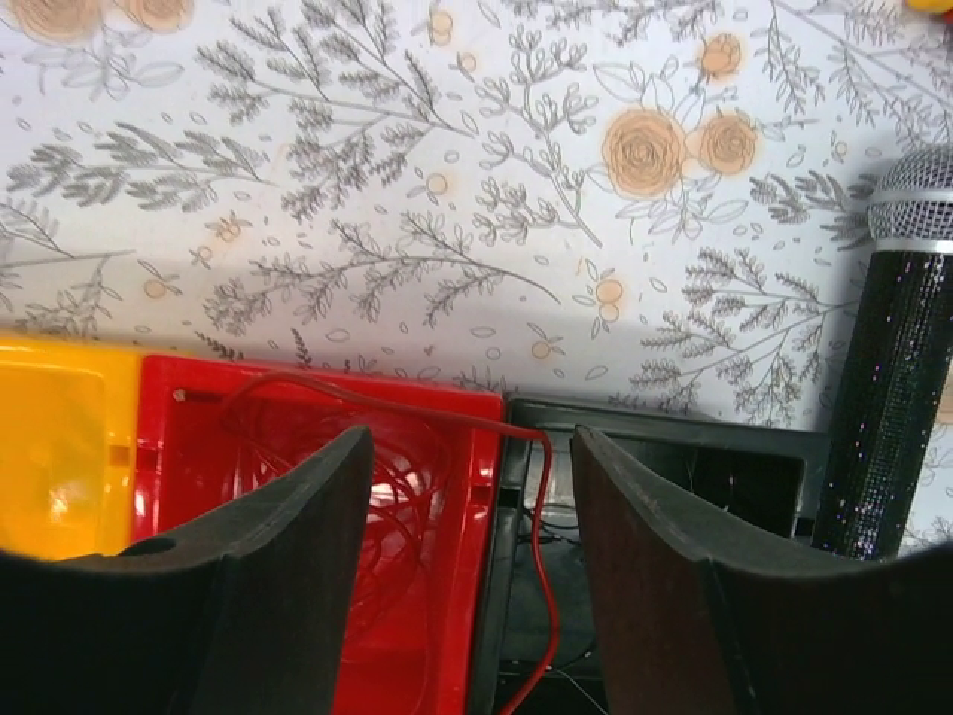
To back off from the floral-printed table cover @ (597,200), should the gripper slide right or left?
left
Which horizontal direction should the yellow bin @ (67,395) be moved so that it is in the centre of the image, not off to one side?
right
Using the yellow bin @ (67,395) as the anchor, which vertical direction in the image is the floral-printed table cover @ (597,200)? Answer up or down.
up
